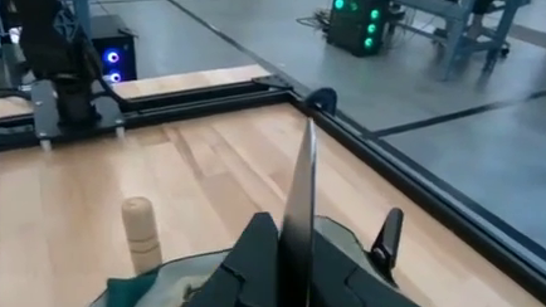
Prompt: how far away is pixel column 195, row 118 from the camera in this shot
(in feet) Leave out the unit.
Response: 2.2

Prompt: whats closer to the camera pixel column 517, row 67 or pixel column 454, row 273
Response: pixel column 454, row 273

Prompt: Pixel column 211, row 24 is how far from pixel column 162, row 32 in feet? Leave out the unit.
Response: 1.8

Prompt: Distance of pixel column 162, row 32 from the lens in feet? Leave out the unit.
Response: 12.3

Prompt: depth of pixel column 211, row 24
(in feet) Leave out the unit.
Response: 13.3

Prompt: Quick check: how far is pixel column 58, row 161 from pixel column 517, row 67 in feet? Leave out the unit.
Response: 13.1

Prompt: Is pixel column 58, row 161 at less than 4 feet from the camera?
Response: yes

